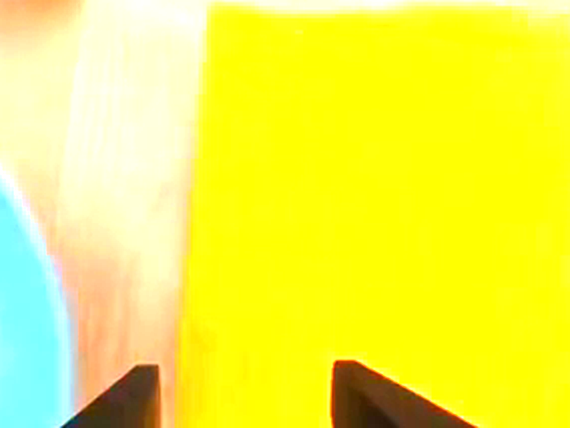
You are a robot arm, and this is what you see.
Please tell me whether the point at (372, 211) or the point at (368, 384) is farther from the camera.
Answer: point at (372, 211)
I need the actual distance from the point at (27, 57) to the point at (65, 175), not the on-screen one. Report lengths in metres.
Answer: 0.044
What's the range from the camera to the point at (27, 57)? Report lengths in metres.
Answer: 0.216
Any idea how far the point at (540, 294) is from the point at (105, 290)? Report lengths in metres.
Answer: 0.132
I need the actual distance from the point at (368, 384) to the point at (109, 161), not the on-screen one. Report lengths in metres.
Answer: 0.142
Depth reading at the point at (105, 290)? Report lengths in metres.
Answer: 0.204
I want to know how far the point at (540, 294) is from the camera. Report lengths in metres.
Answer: 0.203
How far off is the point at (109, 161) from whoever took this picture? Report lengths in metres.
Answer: 0.212
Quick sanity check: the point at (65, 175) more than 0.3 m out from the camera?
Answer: no
